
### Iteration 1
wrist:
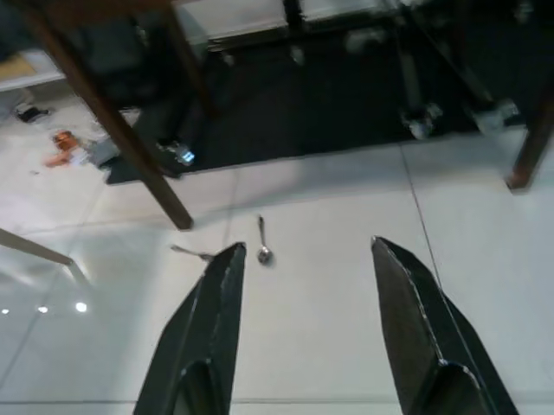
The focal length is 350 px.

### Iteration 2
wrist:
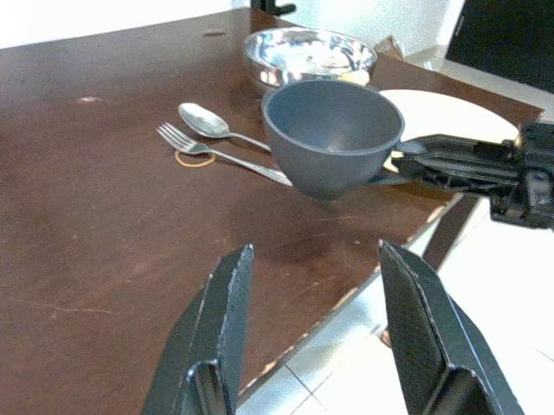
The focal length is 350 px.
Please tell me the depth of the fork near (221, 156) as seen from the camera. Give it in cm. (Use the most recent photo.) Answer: 38.6 cm.
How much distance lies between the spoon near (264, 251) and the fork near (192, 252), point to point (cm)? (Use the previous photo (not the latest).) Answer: I get 21.4 cm.
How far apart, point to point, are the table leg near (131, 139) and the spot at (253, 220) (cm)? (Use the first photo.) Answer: It comes to 38.3 cm.
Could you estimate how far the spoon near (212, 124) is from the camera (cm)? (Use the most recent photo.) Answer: Looks like 41.6 cm.
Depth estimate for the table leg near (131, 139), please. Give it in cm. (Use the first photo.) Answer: The camera is 81.6 cm from the table leg near (131, 139).
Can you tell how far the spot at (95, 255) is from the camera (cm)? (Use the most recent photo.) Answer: Maybe 27.5 cm.
